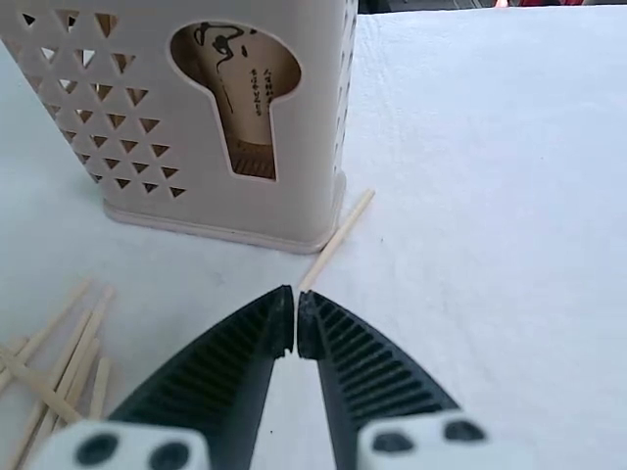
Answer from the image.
> How much distance separates the camera from point [341, 92] (cm)? Roughly is fine.
roughly 18 cm
> Distance of point [248, 201] from the lens (cm)? Roughly is fine.
roughly 22 cm
> For this photo, is point [48, 141] or the single stick at [338, 234] closer to the camera?
the single stick at [338, 234]
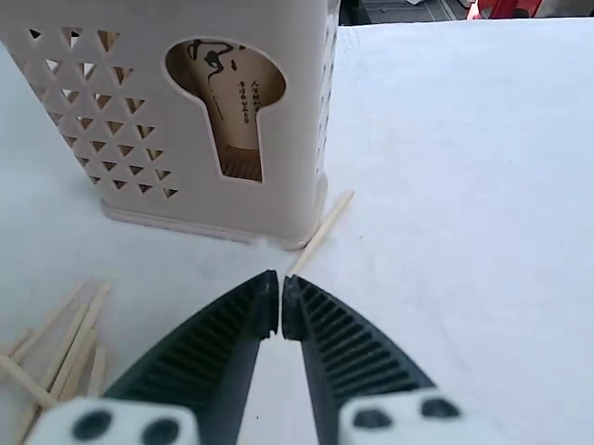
> How much distance separates the camera from point [373, 63] (cm)? Roughly is fine.
roughly 37 cm
> Distance of the cup at [233, 115] from the lens (cm)? Roughly is fine.
roughly 18 cm
> For this photo, is point [346, 168] or point [362, 385] closer to the camera?
point [362, 385]
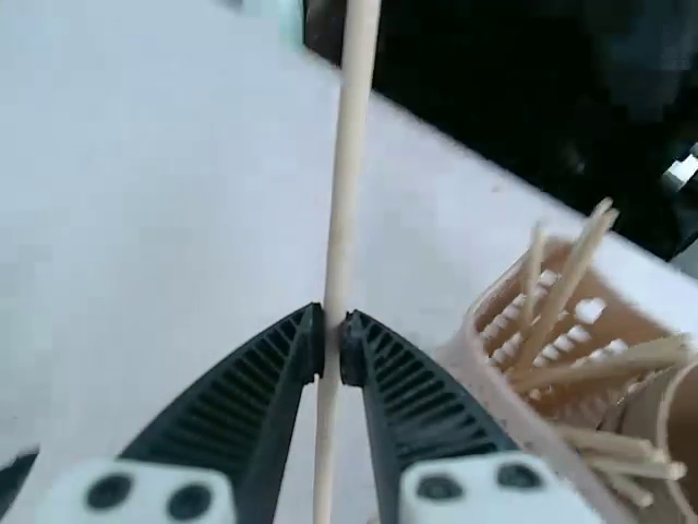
> How much distance separates the camera from point [40, 63] (cm)? Roughly is fine.
roughly 46 cm
> Distance of point [299, 252] from the lens (cm)? Roughly is fine.
roughly 40 cm
> For this photo, is point [654, 234] or point [382, 259] closer to the camera?
point [382, 259]
